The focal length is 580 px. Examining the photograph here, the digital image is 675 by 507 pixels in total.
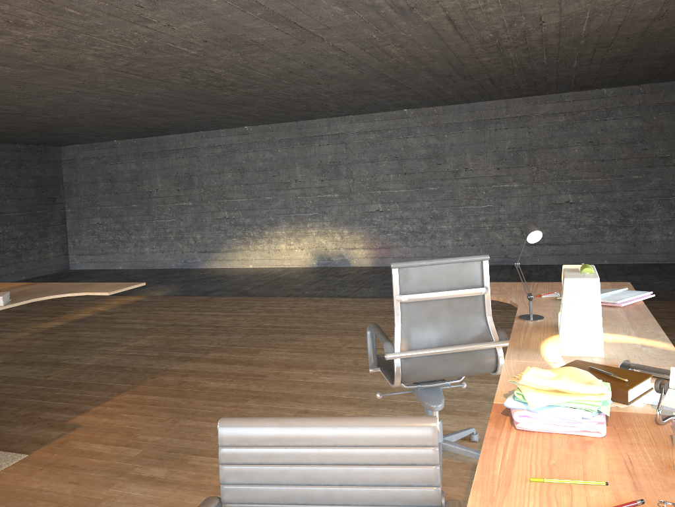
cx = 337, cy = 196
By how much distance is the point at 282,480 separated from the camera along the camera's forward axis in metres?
1.25

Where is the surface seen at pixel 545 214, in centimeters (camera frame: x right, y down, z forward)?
(320, 27, 895)

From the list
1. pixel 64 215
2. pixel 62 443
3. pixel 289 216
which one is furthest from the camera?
pixel 64 215

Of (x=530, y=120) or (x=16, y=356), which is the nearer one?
(x=16, y=356)

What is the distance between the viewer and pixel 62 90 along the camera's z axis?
6070mm

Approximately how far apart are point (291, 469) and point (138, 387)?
10.8 feet

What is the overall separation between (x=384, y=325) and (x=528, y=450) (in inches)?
167

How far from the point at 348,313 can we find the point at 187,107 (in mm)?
3638

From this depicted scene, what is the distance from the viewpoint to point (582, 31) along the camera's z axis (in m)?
4.91

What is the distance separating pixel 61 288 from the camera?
420cm

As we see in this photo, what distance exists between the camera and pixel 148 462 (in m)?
2.99

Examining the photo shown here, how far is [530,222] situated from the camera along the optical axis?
356 inches

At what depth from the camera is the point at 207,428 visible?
11.0ft

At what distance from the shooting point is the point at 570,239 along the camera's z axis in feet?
29.0

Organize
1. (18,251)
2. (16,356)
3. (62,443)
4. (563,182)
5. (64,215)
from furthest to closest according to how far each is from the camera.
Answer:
(64,215), (18,251), (563,182), (16,356), (62,443)

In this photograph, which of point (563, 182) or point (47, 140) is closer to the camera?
point (563, 182)

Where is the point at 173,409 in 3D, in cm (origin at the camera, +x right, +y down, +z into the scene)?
(-104, 135, 370)

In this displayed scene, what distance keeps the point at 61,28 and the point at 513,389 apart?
11.9 feet

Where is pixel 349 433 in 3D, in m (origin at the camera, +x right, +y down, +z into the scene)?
(0.02, 0.50, 1.24)

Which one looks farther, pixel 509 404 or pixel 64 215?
pixel 64 215

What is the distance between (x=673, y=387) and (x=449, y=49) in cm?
430

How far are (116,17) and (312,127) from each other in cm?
659

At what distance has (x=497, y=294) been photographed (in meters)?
3.03
